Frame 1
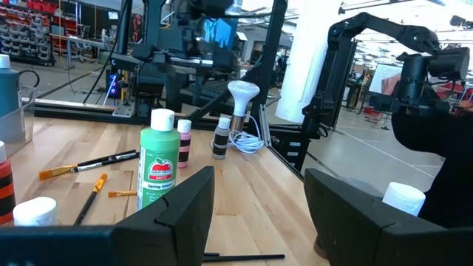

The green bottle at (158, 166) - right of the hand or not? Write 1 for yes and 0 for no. 0
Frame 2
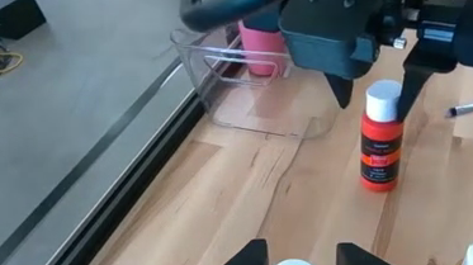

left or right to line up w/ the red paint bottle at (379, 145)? right
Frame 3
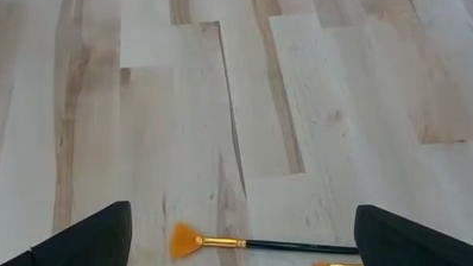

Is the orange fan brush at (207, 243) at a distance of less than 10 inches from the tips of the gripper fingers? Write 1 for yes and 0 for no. 1
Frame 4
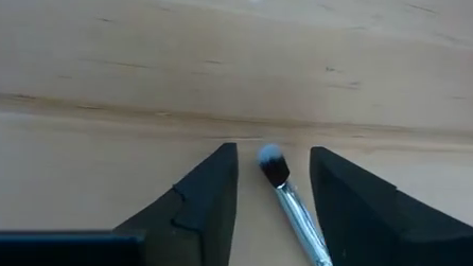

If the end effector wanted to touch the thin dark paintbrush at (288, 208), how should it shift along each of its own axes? right: 0.2 inches, then down: 0.6 inches, then back: 0.2 inches
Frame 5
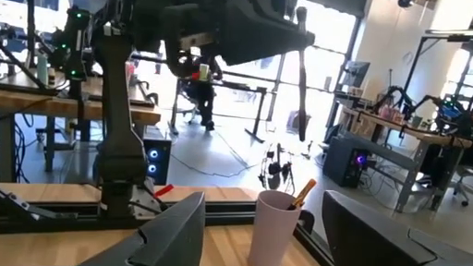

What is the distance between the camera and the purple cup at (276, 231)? 19.6 inches
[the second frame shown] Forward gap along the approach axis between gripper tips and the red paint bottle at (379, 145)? 8.7 inches
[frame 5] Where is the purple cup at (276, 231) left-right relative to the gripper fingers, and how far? right: 1.8 inches
